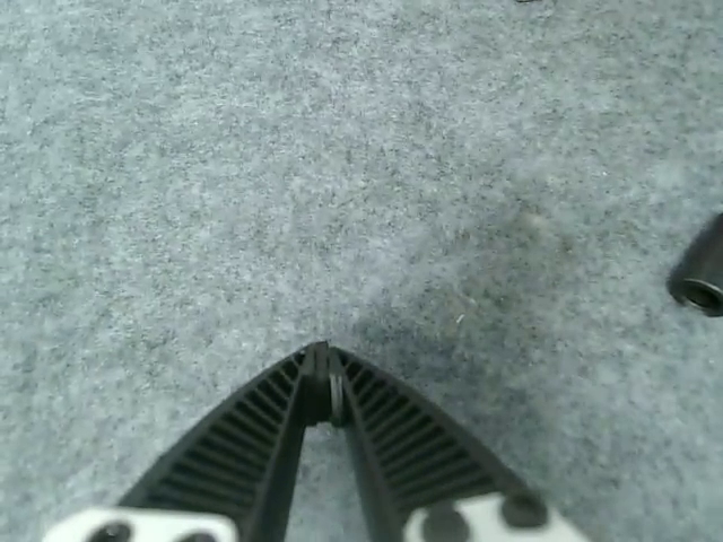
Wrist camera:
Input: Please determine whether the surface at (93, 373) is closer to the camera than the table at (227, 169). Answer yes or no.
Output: yes
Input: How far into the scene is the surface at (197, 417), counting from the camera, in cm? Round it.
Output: 16 cm
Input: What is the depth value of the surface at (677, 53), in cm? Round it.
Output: 22 cm
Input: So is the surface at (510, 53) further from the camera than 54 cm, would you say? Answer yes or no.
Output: no
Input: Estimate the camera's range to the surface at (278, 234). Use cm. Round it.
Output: 19 cm
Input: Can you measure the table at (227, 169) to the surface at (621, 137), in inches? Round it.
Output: 6 in
